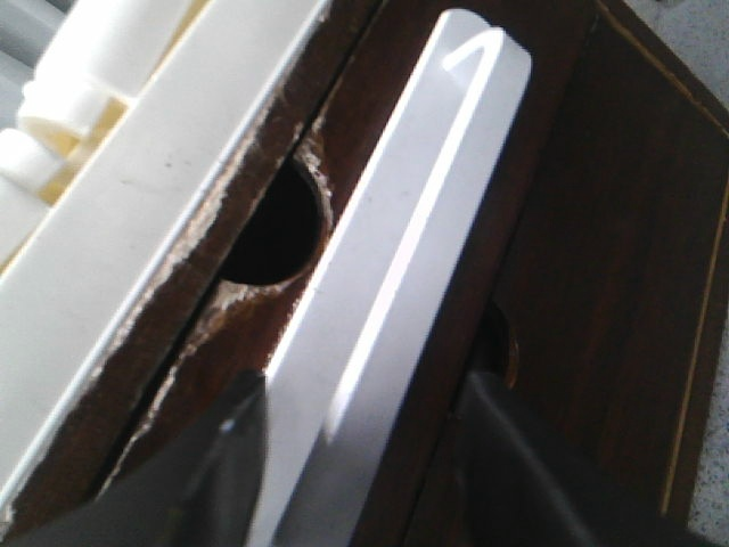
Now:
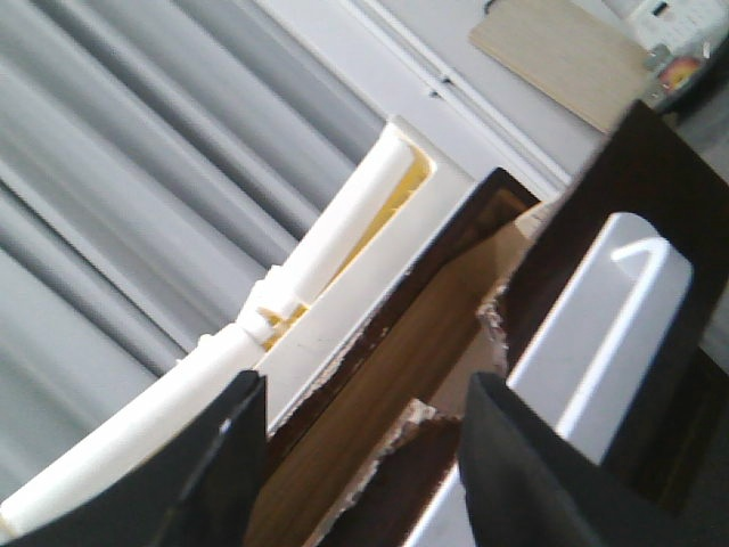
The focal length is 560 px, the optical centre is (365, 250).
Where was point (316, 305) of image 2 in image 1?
[146, 98]
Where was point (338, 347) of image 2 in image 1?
[212, 173]
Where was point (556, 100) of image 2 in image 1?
out of view
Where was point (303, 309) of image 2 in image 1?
[120, 108]
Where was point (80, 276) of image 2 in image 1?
out of view
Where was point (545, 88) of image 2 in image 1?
out of view
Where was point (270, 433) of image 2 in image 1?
[95, 368]
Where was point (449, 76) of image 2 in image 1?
out of view
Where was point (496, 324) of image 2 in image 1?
moved
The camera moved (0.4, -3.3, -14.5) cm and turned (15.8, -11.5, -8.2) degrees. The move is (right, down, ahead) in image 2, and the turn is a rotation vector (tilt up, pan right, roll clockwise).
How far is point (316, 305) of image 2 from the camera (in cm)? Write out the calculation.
Match in image 1: (146, 98)
Lens distortion: small
Corrected for the turn = (146, 98) rotated by (-15.8, 11.5, 8.2) degrees = (285, 240)
Disparity in y = 240 - 305 = -65 px
Pixels from centre = 240 - 250 = -10 px
Depth = (focal length * move down - pixels from centre * move ahead) / disparity = (560 * (-3.3) - (-10) * (-14.5)) / (-65) = (-1848 - 145) / (-65) = -1993 / (-65) = 30.7 cm
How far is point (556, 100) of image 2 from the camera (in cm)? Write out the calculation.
Match in image 1: out of view, so can't triangulate
Estimated depth ~ 109.6 cm
